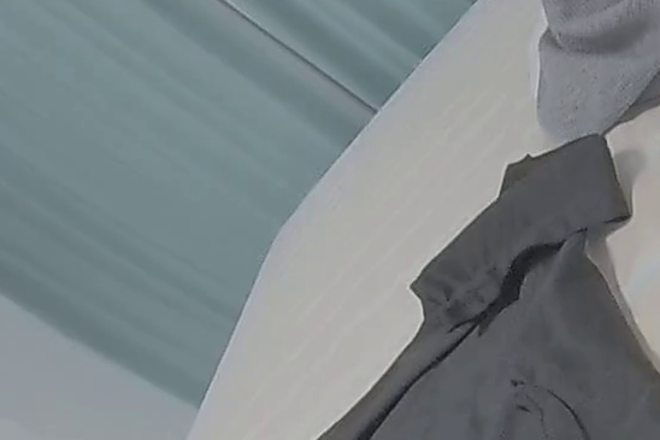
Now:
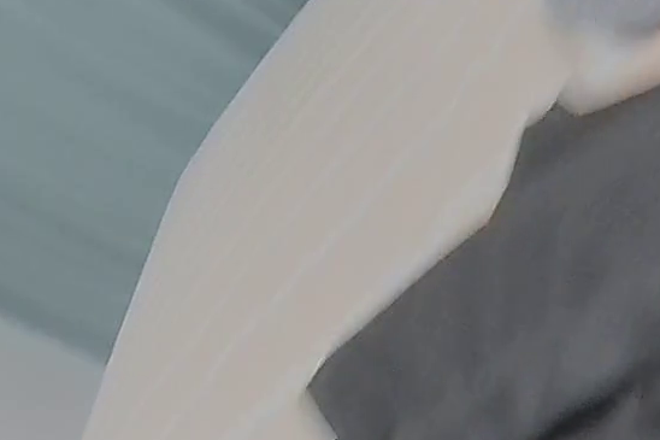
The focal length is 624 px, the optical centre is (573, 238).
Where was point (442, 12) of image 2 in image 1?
[493, 123]
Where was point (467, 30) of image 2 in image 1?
[506, 137]
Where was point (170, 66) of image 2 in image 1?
[270, 140]
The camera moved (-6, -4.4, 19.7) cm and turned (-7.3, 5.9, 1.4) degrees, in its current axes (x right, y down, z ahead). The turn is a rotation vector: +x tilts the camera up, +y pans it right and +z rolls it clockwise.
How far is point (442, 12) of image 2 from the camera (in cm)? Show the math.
In image 1: (493, 123)
Lens distortion: too large to triangulate
Depth by eye: about 36.6 cm
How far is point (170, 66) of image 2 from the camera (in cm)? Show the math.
In image 1: (270, 140)
Lens distortion: too large to triangulate
Depth by eye: about 139.1 cm
